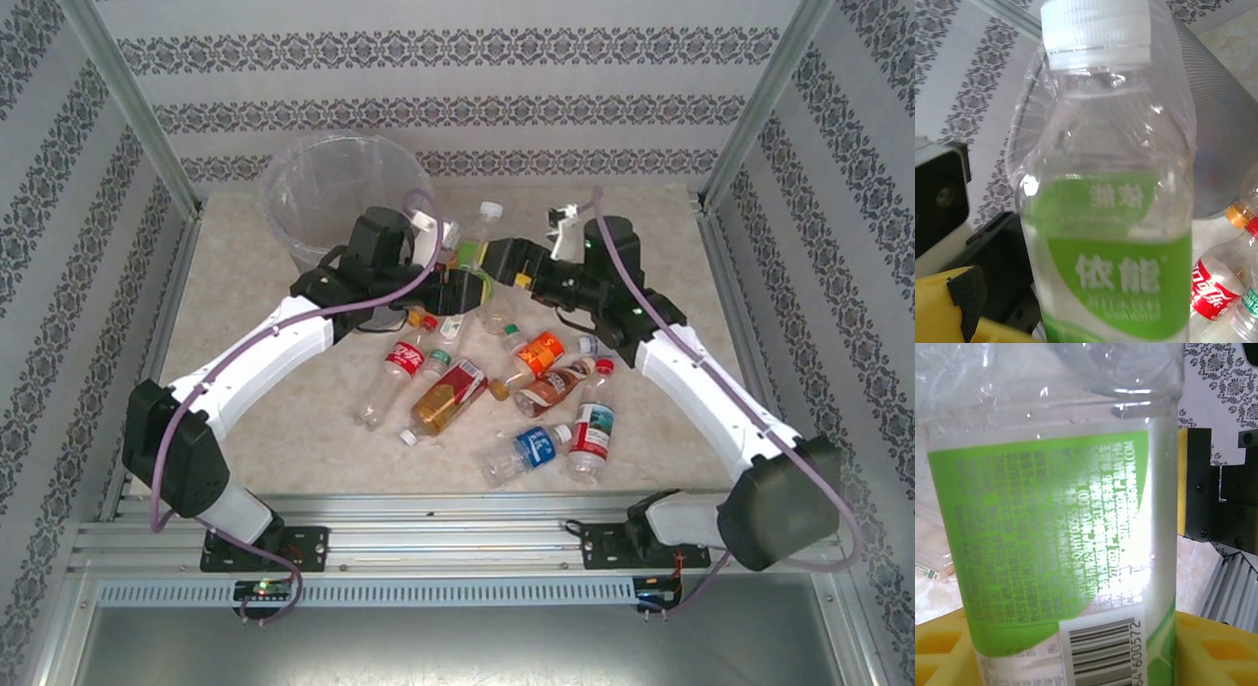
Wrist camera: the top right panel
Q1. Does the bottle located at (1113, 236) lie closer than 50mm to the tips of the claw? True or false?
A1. True

